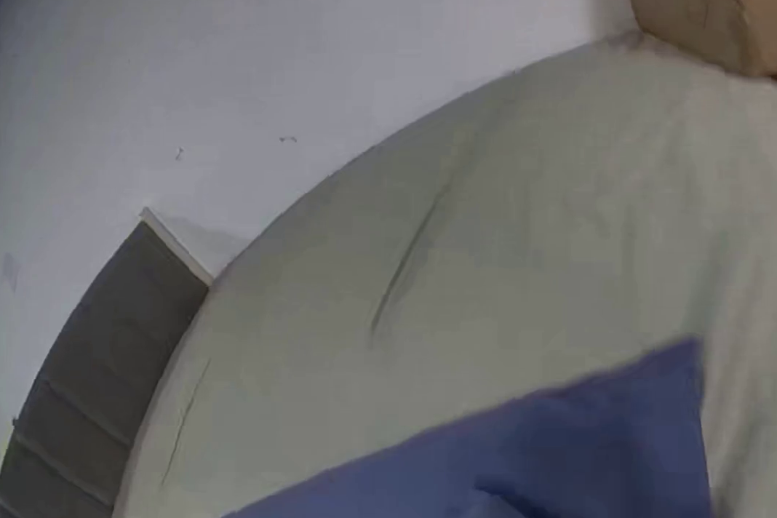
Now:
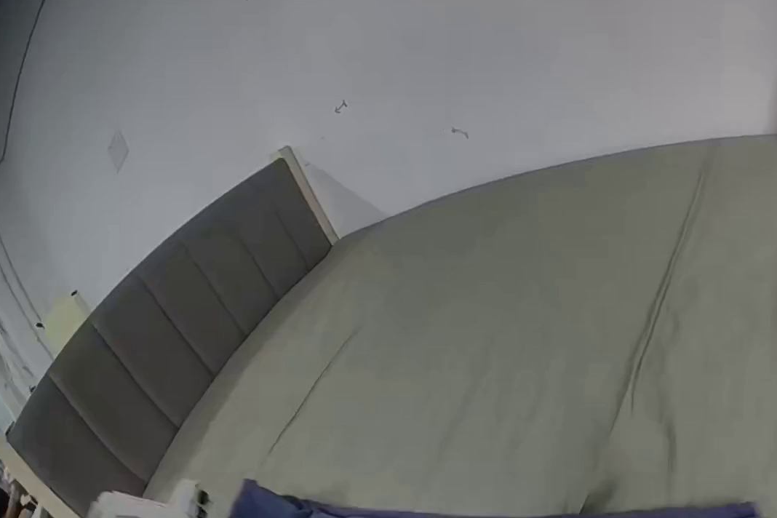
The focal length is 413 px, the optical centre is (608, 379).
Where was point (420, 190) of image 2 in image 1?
[270, 206]
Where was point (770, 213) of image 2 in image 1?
[555, 111]
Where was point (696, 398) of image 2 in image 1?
[424, 322]
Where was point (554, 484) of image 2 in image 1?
[305, 452]
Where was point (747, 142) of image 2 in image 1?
[563, 56]
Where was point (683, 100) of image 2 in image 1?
[490, 35]
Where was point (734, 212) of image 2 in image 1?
[519, 123]
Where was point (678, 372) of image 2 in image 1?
[414, 301]
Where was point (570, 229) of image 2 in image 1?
[371, 196]
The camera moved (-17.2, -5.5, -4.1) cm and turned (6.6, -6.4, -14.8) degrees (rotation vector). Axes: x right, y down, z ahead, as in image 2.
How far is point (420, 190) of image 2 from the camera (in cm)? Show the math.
Same point in image 1: (270, 206)
Lens distortion: too large to triangulate
Depth by eye ≈ 107.0 cm
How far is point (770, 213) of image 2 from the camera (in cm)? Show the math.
Same point in image 1: (555, 111)
Lens distortion: too large to triangulate
Depth by eye ≈ 56.2 cm
